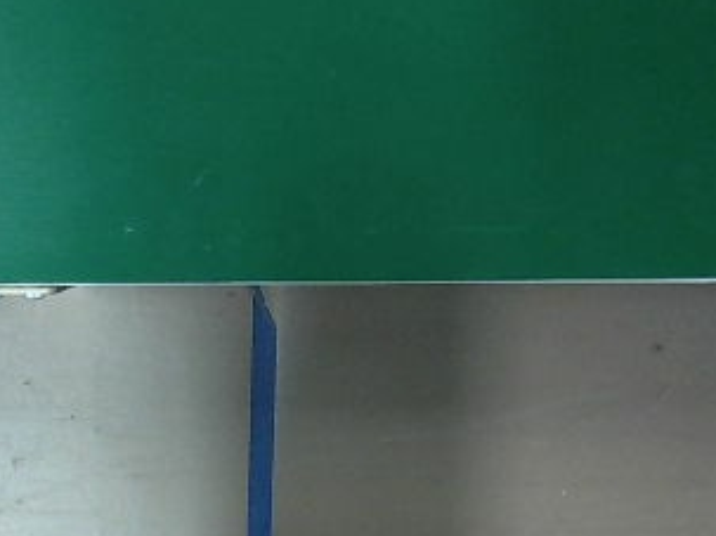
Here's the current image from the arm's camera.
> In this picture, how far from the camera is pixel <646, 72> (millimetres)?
392
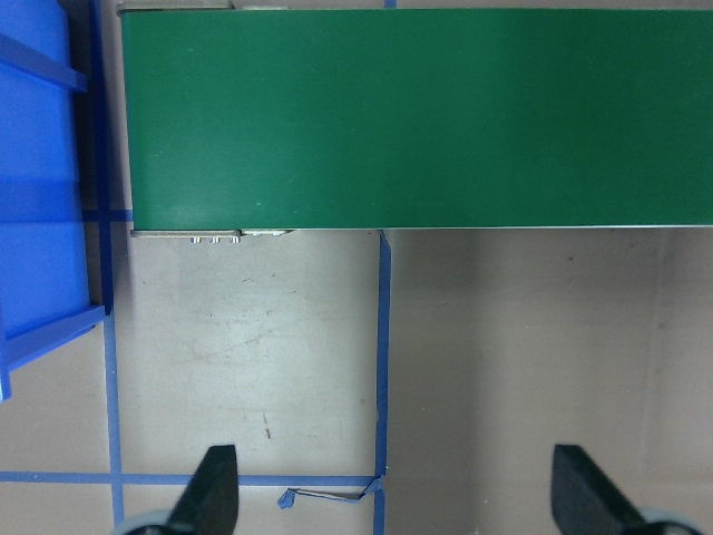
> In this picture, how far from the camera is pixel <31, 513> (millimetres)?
477
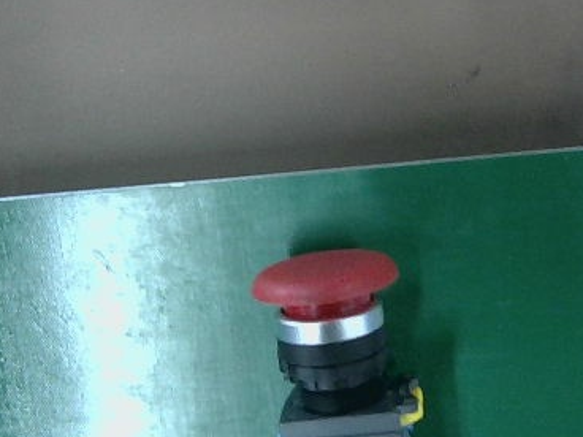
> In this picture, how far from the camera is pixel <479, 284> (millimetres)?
210
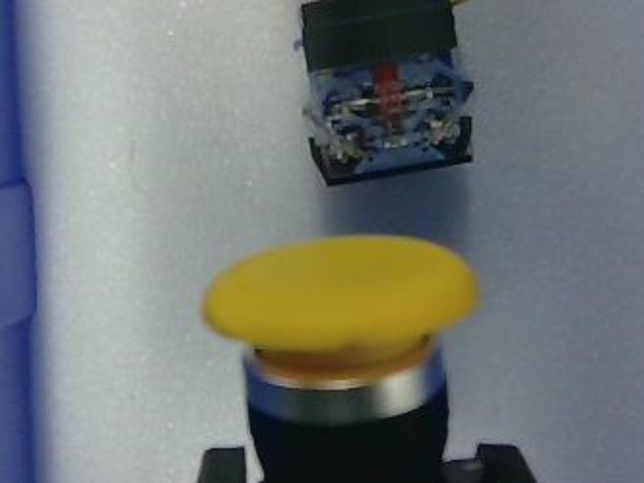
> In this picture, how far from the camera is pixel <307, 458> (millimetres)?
123
